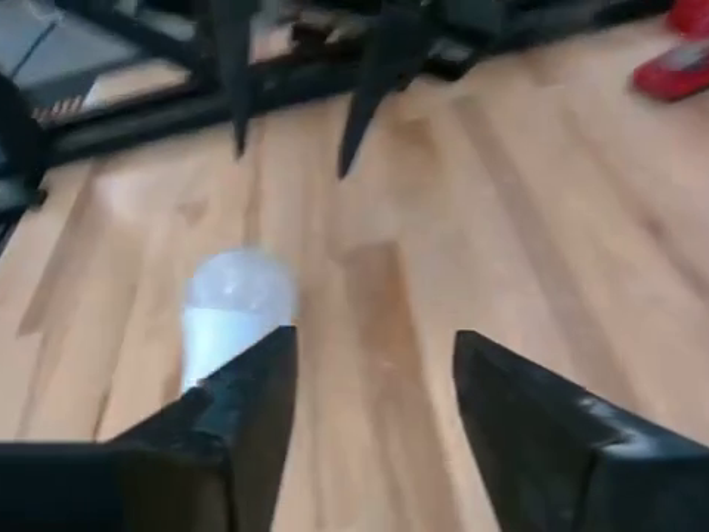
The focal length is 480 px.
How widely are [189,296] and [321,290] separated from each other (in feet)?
0.244

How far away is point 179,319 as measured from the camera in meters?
0.289

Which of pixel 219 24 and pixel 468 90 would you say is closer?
pixel 219 24

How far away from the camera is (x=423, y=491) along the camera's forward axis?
0.648ft

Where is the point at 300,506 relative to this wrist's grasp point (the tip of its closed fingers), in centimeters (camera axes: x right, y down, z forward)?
(-2.9, 8.4, 9.3)

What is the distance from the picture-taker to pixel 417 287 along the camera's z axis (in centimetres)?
26.9

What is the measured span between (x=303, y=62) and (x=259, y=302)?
28.0 centimetres

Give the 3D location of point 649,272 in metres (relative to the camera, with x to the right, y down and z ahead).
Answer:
(0.147, 0.003, 0.245)

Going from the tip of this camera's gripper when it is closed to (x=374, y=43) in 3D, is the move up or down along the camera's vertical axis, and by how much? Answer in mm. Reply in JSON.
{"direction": "up", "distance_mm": 130}

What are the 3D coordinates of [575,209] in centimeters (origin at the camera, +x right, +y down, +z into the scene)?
(12.8, -3.3, 28.3)

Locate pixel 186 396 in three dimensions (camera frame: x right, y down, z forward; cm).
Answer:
(-2.5, 2.0, 7.0)

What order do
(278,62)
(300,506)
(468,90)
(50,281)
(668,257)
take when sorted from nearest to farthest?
(300,506), (668,257), (50,281), (468,90), (278,62)

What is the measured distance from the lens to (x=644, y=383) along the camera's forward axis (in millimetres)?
210

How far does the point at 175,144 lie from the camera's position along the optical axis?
1.414ft

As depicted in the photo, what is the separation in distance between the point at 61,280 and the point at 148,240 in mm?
69

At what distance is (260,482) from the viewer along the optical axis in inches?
2.91

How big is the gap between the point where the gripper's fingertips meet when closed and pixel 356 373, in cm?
13.6

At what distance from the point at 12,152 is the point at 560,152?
45.9 centimetres

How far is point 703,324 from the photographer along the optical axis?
0.729 feet

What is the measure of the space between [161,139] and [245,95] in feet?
0.809

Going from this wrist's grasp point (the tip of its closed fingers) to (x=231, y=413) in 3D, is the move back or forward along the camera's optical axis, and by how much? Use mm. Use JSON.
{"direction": "back", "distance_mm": 44}

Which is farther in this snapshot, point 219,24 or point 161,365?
point 161,365

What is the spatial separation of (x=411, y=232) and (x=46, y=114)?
386 millimetres

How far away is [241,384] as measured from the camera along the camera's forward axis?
0.074 meters

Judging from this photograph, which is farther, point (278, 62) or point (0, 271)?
point (278, 62)

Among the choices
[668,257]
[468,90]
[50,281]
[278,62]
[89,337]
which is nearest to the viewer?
[668,257]

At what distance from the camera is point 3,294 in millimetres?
338
